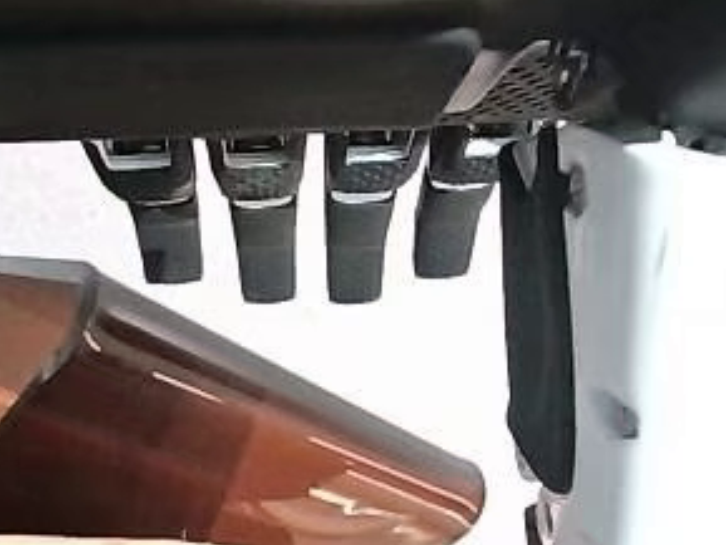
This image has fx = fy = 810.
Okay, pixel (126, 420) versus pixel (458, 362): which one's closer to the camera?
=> Pixel (126, 420).
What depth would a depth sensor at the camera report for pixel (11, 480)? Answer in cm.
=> 31.5 centimeters.
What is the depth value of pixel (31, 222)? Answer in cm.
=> 61.9 centimeters.
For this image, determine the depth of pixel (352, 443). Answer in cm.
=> 39.0 centimeters.
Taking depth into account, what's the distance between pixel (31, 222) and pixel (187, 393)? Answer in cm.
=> 36.3 centimeters.
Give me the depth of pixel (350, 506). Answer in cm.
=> 41.0 centimeters.
